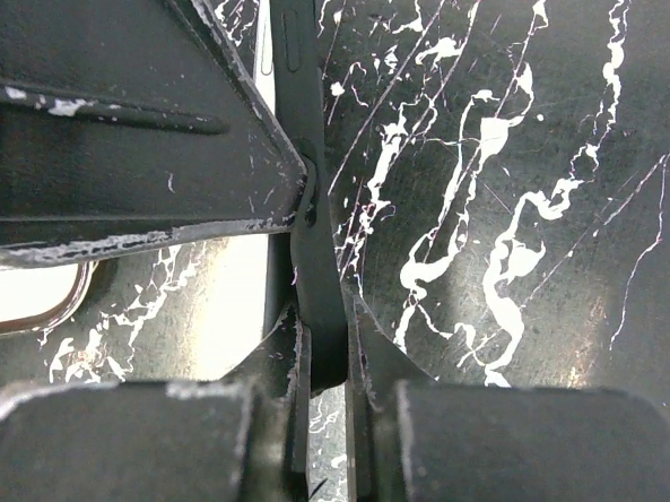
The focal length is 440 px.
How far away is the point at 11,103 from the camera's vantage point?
6.3 centimetres

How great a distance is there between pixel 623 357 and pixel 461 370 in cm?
7.5

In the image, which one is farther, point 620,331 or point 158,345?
point 158,345

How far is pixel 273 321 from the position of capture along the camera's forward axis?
0.12 m

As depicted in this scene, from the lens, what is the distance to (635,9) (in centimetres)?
20.0

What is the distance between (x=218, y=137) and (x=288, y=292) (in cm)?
4.7

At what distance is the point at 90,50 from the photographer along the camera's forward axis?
71mm

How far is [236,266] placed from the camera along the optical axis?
0.23m

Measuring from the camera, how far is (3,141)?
0.06 meters

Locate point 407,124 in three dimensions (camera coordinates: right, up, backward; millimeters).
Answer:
(36, 62, -218)

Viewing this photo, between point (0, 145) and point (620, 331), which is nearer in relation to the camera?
point (0, 145)

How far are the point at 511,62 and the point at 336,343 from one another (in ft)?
0.57

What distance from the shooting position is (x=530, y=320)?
0.702ft

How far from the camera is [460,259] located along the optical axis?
8.56 inches

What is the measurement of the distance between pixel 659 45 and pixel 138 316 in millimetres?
292

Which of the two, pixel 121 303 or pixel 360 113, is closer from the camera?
pixel 360 113

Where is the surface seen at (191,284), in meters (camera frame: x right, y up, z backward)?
(-0.078, -0.018, -0.240)
